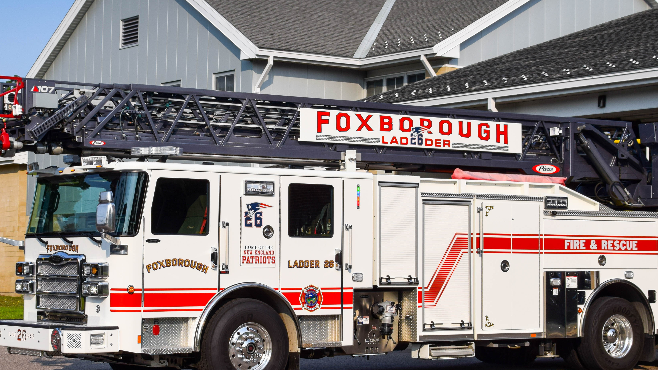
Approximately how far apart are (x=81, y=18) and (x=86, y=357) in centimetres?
2573

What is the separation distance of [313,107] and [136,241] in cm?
332

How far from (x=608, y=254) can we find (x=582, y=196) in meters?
0.90

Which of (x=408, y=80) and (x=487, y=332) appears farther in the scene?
(x=408, y=80)

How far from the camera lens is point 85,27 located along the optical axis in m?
34.9

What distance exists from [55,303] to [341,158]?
3.90 meters

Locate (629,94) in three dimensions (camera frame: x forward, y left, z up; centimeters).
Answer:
(2000, -597, 179)

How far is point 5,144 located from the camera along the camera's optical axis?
1132cm

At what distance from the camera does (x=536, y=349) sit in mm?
14031

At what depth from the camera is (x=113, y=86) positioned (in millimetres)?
11638

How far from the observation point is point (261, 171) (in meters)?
11.5

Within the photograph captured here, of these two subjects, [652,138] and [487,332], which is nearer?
[487,332]

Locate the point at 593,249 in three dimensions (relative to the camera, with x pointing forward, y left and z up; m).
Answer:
(13.71, -3.59, -0.87)

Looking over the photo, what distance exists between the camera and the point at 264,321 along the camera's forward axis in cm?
1124

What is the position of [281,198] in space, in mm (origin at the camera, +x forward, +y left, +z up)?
(11663, 547, -150)

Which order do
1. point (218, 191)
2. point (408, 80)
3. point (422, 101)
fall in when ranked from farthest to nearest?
point (408, 80)
point (422, 101)
point (218, 191)

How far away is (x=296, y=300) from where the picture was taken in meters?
11.6

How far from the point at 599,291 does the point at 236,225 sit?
5373mm

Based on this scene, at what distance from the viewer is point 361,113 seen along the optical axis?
13.3 meters

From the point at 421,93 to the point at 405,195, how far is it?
1197cm

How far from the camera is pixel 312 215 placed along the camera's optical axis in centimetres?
1188

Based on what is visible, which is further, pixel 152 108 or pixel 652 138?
pixel 652 138

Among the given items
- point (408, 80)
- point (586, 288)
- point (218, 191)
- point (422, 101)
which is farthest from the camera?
point (408, 80)
